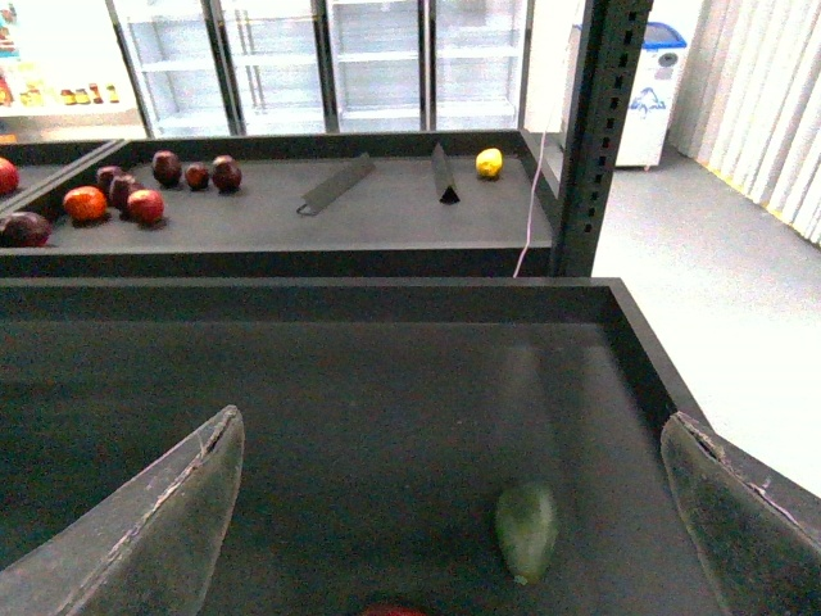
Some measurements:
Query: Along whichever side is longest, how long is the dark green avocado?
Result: Estimated 0.088 meters.
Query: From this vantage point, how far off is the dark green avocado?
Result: Estimated at 0.466 meters.
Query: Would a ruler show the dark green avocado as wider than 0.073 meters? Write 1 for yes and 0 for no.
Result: 0
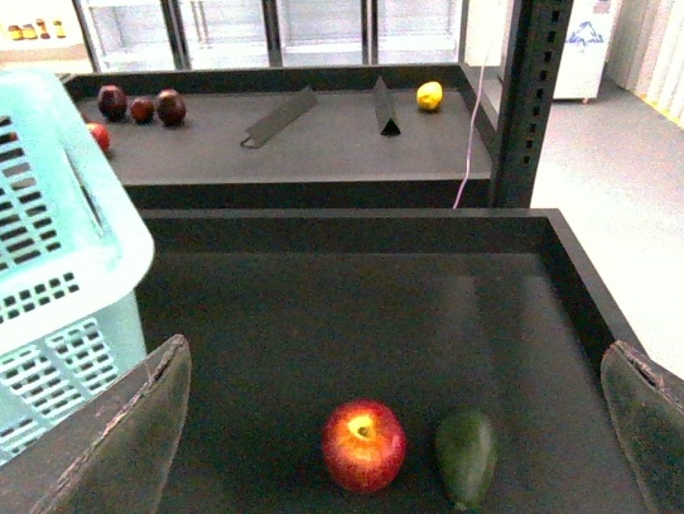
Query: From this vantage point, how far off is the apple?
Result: Estimated at 0.455 meters.
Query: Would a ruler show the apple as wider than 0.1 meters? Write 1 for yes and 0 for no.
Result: 0
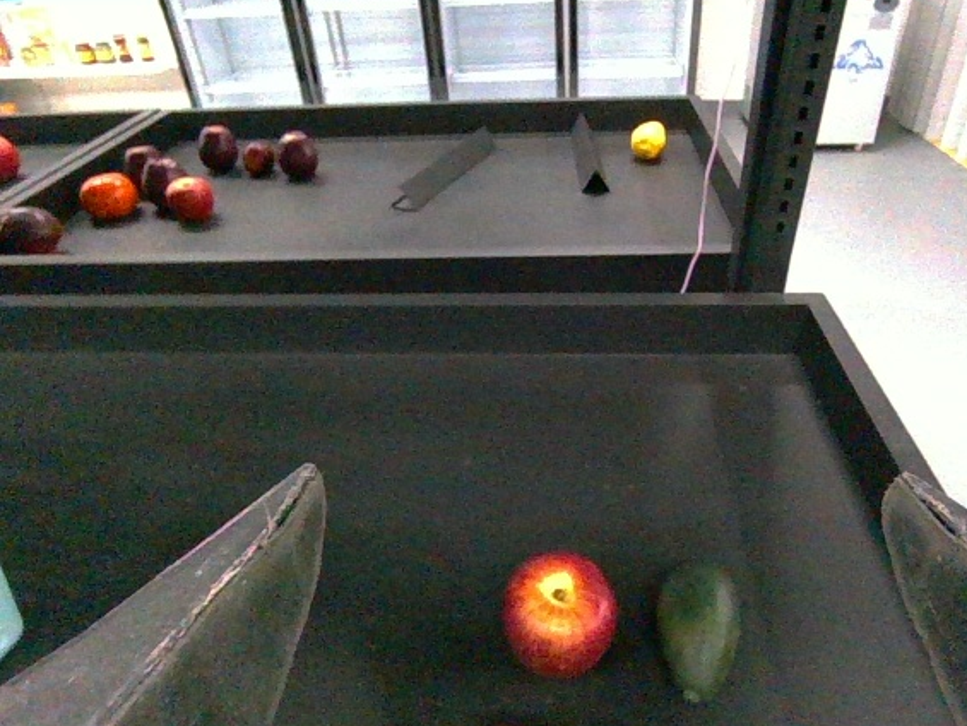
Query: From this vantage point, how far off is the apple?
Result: Estimated at 0.455 meters.
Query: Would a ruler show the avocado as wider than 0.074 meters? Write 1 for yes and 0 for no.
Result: 0
